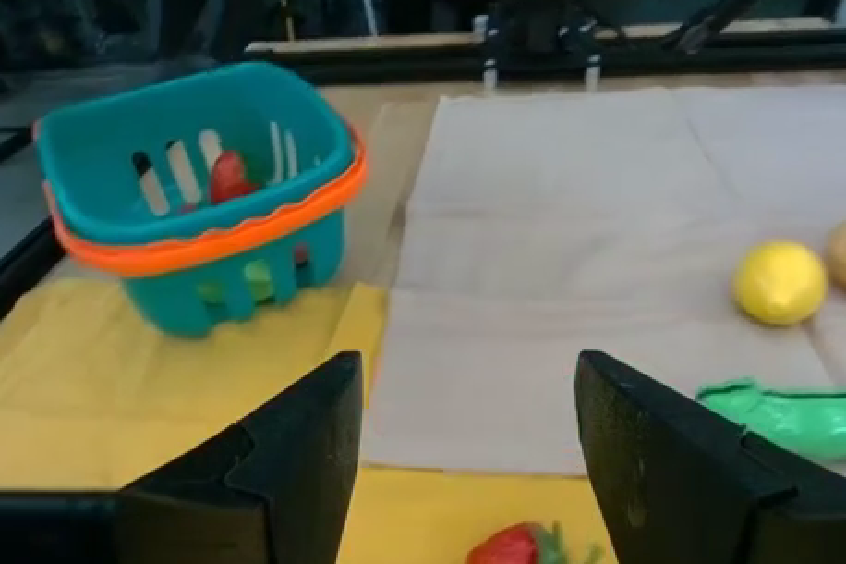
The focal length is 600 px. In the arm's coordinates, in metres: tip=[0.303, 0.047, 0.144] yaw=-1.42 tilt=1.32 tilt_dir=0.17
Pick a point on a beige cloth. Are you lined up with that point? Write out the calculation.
Beige cloth: pixel (595, 200)
Where the gripper would land, going straight down: below the picture
Gap right in the picture ≈ 0.108 m
Gap up in the picture ≈ 0.313 m
Picture right, in the arm's axes = (cos(yaw), sin(yaw)) = (cos(-1.42), sin(-1.42)) = (0.150, -0.989)
Picture up, in the arm's axes = (-sin(yaw), cos(yaw)) = (0.989, 0.150)
Move = gap right × picture right + gap up × picture up = 0.108 × (0.150, -0.989) + 0.313 × (0.989, 0.150) = (0.326, -0.060) m
New position = tip + move = (0.303, 0.047) + (0.326, -0.060) = (0.629, -0.013) m
Distance to move = √(0.326² + (-0.060)²) = 0.331 m
Lined up (within 0.02 m)? 0.331 ≥ 0.02, so no
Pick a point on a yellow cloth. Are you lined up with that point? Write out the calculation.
Yellow cloth: pixel (84, 398)
Where the gripper would land, going straight down: below the picture
Gap right in the picture ≈ -0.205 m
Gap up in the picture ≈ 0.147 m
Picture right, in the arm's axes = (cos(yaw), sin(yaw)) = (cos(-1.42), sin(-1.42)) = (0.150, -0.989)
Picture up, in the arm's axes = (-sin(yaw), cos(yaw)) = (0.989, 0.150)
Move = gap right × picture right + gap up × picture up = -0.205 × (0.150, -0.989) + 0.147 × (0.989, 0.150) = (0.115, 0.225) m
New position = tip + move = (0.303, 0.047) + (0.115, 0.225) = (0.418, 0.272) m
Distance to move = √(0.115² + 0.225²) = 0.253 m
Lined up (within 0.02 m)? 0.253 ≥ 0.02, so no
